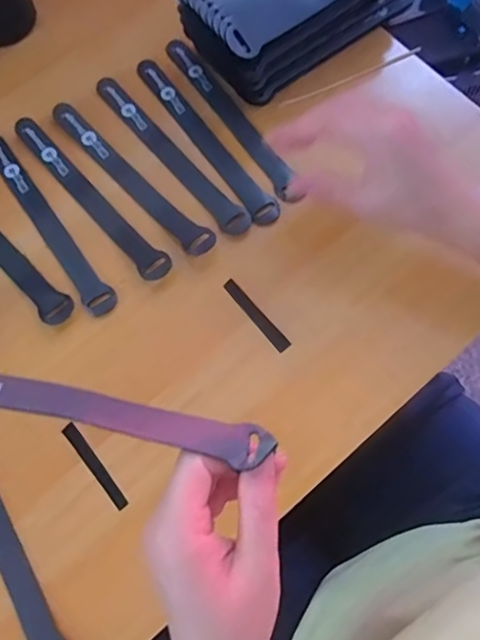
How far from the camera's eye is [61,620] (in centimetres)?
34.3

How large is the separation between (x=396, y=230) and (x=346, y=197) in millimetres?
41

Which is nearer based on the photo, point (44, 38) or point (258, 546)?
point (258, 546)

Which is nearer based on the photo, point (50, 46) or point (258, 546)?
point (258, 546)

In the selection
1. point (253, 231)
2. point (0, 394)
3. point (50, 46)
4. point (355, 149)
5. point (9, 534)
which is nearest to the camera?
point (0, 394)

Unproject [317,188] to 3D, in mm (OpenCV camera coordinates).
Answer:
(54, -92, 355)

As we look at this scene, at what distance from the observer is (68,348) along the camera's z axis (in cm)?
39.2

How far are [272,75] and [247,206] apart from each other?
0.401 ft

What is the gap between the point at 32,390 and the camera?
9.49 inches

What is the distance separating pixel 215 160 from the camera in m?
0.449

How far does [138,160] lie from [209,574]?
0.344 metres

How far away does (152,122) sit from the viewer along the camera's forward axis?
1.522 feet

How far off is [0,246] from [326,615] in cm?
38.5

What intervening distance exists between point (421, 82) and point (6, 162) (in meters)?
0.390

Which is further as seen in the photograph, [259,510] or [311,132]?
[311,132]

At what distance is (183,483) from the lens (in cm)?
23.7

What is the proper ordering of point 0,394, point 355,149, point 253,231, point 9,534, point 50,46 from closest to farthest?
1. point 0,394
2. point 355,149
3. point 9,534
4. point 253,231
5. point 50,46

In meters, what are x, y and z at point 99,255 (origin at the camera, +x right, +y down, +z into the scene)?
(-0.116, -0.053, 0.423)

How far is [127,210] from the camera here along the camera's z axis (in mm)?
436

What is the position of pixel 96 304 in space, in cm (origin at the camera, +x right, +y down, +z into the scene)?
(-11.4, -1.3, 40.7)

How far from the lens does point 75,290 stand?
1.350ft

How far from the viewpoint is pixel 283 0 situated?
1.339 ft

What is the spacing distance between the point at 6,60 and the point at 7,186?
0.148 m
